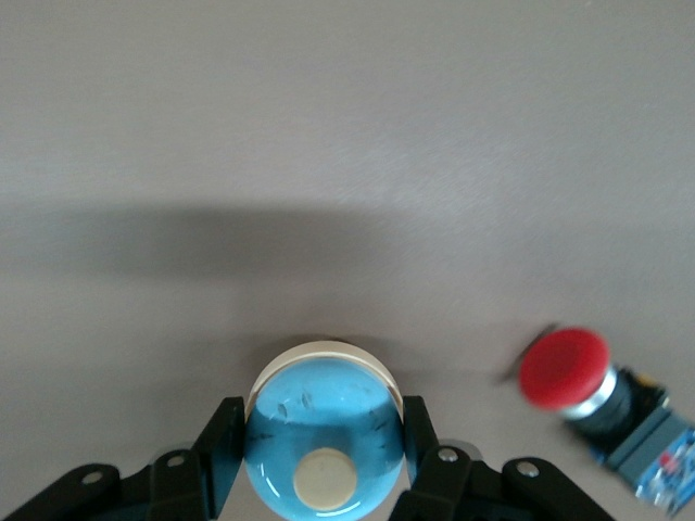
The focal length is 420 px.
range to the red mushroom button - 16 centimetres.
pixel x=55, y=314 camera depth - 17 centimetres.
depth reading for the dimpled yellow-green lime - Not visible.
